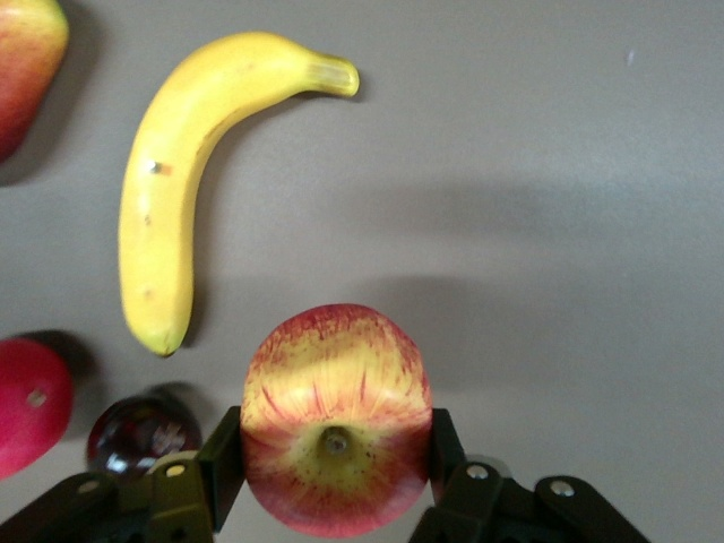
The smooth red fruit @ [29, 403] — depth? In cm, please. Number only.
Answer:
22.7
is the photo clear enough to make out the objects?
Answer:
yes, fairly clear
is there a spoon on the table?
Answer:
no, there isn't
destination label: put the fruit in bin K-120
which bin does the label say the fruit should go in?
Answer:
it should go in bin K-120.
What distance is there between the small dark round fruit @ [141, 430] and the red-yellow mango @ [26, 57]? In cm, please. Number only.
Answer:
19.5
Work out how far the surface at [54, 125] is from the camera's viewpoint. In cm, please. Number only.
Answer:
24.8
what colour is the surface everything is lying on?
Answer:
the surface is grey.
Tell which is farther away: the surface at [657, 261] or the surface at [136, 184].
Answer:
surface at [657, 261]
